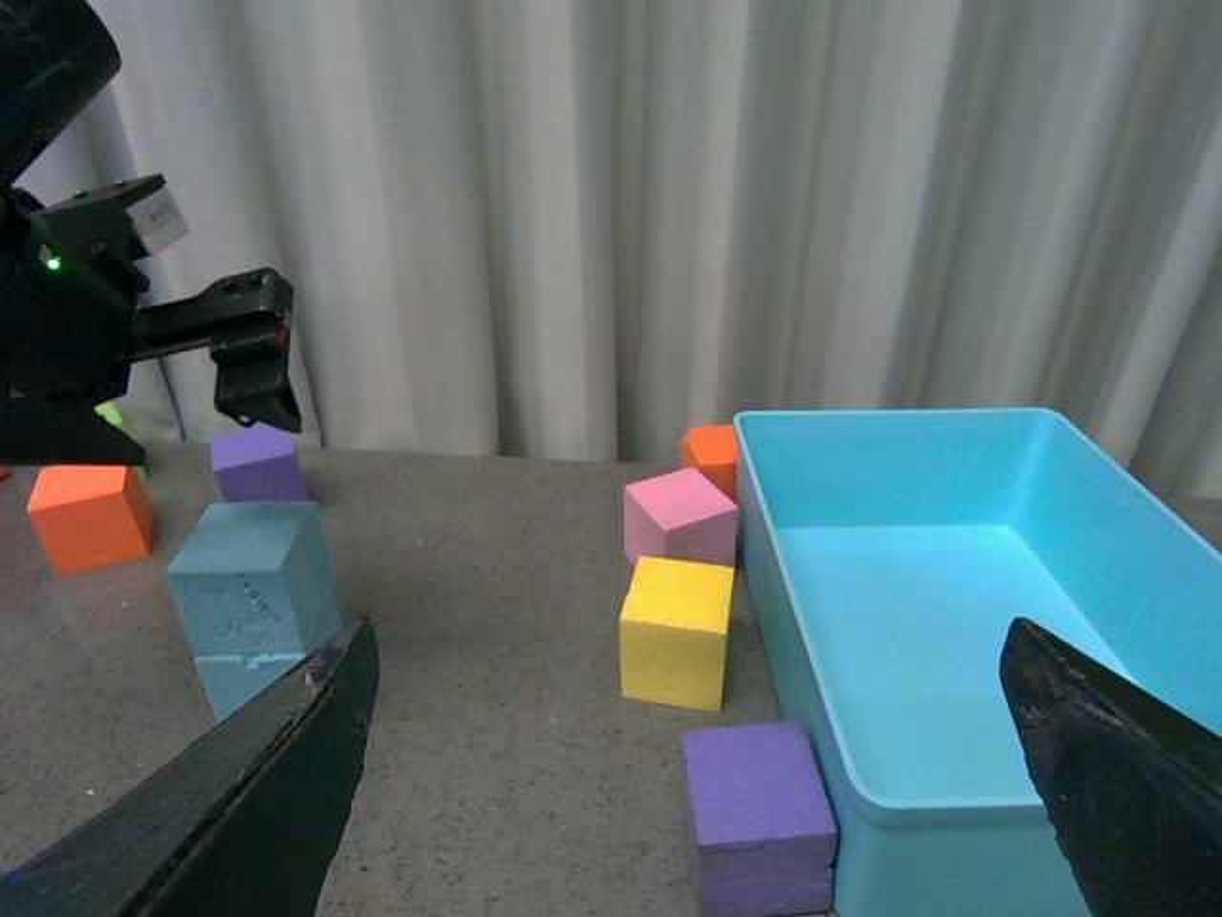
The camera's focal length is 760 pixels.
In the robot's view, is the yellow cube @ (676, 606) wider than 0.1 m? no
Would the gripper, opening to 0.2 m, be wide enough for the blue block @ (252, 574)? yes
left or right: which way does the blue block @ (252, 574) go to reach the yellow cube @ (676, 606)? right
